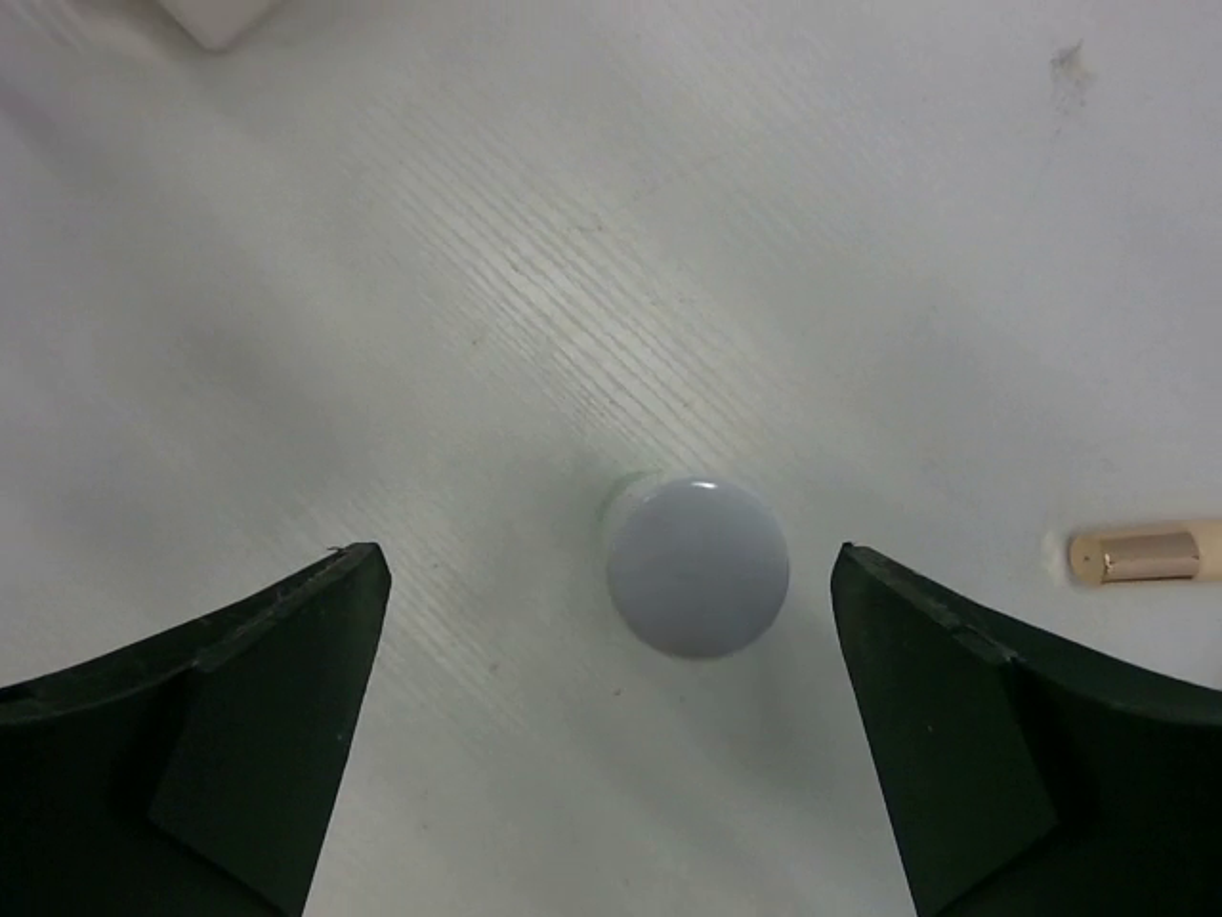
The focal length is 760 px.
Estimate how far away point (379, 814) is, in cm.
23.2
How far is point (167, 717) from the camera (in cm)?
7.8
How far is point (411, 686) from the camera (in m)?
0.23
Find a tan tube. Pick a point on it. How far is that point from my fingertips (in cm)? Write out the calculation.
Where the fingertips would meet: at (604, 561), depth ≈ 14.9 cm
Tan tube: at (1169, 549), depth ≈ 22.3 cm
Forward = object depth − fingertip depth = 22.3 − 14.9 = 7.4 cm
Right of the fingertips ≈ 16.9 cm
Down from the fingertips ≈ 0.7 cm
Distance = √(forward² + right² + down²) = √(7.4² + 16.9² + 0.7²) = 18.5 cm
